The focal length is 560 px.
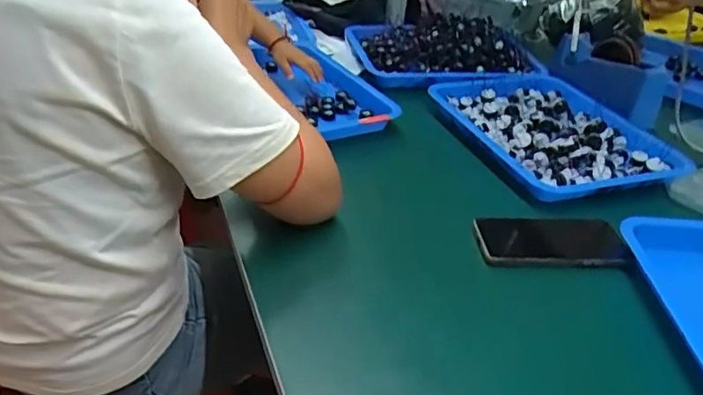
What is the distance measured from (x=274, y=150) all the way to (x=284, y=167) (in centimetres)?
1.9

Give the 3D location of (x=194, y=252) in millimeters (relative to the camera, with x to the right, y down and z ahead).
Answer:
(-225, 80, 789)

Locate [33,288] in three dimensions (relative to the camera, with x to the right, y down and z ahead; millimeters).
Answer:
(-285, 82, 491)

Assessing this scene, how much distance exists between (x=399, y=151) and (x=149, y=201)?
0.381 m

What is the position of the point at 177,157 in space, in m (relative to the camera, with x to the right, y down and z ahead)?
(-0.154, -0.034, 0.496)

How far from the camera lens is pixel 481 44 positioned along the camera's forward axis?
3.308ft

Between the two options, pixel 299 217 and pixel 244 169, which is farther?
pixel 299 217

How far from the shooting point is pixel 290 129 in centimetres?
53.6

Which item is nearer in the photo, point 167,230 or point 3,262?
point 3,262

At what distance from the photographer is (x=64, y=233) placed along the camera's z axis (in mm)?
477

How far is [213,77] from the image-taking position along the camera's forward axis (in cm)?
47.6

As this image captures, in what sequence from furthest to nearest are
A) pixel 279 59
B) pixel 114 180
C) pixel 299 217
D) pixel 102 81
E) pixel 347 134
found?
pixel 279 59, pixel 347 134, pixel 299 217, pixel 114 180, pixel 102 81

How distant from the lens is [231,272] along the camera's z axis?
81.1 cm

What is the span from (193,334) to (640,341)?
0.493m

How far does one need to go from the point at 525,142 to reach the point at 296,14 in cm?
59.4

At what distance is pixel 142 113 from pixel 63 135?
0.202 feet

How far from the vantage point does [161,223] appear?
567 millimetres

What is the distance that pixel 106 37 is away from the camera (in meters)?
0.433

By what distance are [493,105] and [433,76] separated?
13.8cm

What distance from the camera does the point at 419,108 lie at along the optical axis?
3.044 feet

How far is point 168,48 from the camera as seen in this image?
45.0cm

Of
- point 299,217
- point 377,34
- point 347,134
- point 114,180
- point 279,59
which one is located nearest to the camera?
point 114,180

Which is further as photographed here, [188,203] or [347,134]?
[188,203]
